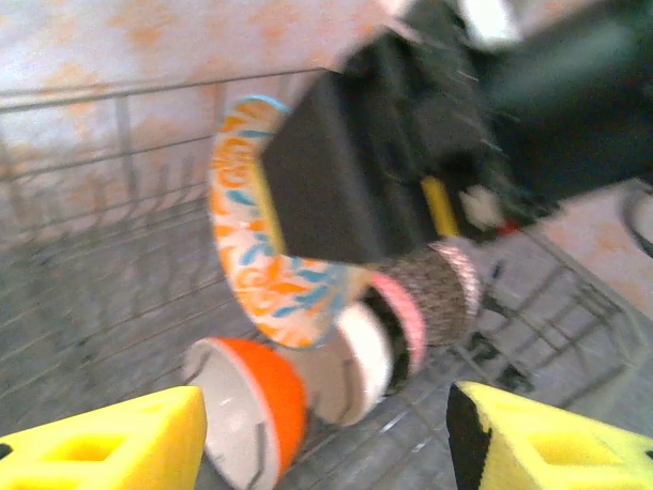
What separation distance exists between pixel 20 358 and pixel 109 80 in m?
0.271

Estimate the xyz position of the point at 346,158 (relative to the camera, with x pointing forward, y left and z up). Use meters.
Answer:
(0.121, -0.006, 0.025)

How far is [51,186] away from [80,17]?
0.173 metres

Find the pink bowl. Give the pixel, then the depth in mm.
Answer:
[409, 319], 328 mm

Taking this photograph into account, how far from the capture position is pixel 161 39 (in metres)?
0.407

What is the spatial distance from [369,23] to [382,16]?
0.021 metres

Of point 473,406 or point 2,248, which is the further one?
point 2,248

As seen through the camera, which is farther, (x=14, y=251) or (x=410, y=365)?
(x=14, y=251)

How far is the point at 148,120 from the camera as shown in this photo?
17.86 inches

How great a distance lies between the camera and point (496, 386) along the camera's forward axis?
0.463 m

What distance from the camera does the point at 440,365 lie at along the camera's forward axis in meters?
0.466

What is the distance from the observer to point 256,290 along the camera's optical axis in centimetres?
23.9

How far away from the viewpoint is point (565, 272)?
638 mm

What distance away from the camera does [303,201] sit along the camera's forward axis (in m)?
0.133

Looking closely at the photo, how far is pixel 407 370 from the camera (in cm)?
32.8

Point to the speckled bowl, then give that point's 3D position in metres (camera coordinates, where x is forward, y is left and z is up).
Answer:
(440, 299), at (0.379, -0.102, -0.049)

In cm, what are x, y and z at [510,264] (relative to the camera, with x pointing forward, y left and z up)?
(61.9, -26.9, -2.9)

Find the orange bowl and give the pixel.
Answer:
[255,410]

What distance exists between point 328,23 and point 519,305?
1.434 ft

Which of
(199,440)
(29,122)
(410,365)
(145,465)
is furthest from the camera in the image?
(29,122)

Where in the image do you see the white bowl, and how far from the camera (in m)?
[350,363], 0.307 m
